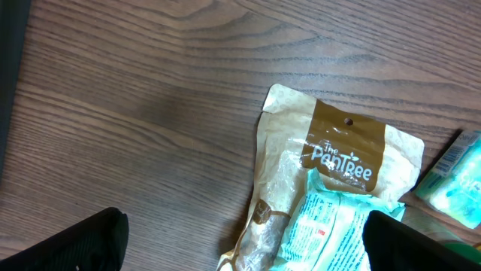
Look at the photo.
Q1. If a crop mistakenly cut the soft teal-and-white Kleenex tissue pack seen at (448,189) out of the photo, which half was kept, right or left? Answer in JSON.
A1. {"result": "left"}

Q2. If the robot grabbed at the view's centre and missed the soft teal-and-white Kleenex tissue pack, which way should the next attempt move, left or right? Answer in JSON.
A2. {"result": "right"}

